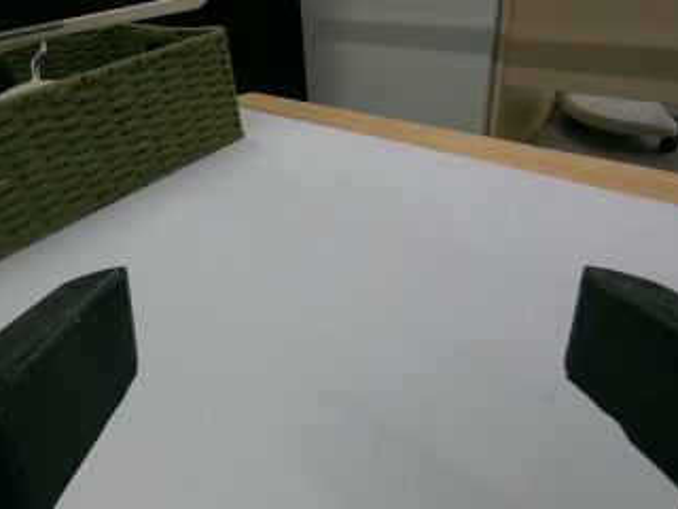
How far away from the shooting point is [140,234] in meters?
0.39

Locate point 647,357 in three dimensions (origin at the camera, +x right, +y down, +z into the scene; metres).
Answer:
(0.049, 0.017, 0.077)

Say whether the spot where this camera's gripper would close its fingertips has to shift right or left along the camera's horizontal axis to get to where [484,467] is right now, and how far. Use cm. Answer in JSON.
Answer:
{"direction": "right", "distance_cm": 6.4}

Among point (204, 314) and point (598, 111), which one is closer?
point (204, 314)

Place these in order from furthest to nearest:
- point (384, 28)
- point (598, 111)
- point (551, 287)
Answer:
point (598, 111) → point (384, 28) → point (551, 287)

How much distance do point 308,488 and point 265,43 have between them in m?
1.37

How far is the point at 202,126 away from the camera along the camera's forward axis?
49.2cm

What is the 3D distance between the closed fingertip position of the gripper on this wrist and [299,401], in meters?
0.15

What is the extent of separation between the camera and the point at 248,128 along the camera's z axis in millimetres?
563

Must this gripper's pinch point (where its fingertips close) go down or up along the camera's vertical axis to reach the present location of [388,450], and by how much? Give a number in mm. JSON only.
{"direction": "down", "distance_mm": 87}

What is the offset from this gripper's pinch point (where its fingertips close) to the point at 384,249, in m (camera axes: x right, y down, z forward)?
(0.032, -0.010, 0.233)

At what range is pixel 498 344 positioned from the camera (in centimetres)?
26.7

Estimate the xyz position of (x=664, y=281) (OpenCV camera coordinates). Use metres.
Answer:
(0.201, 0.016, 0.297)

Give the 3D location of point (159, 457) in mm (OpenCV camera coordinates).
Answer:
(-90, 101, 225)

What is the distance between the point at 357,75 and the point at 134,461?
1.56 m

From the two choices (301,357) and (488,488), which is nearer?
(488,488)

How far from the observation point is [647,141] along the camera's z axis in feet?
5.59

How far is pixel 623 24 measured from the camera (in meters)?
1.18

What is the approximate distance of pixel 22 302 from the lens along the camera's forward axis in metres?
0.33

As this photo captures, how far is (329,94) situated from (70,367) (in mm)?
1734

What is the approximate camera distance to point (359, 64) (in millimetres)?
1578

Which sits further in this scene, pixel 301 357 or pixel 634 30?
pixel 634 30

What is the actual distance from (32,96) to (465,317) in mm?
373

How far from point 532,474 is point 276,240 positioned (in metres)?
0.23

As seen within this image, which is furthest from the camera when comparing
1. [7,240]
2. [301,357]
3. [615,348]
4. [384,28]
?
[384,28]

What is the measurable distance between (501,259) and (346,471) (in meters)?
0.18

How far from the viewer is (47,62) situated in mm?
567
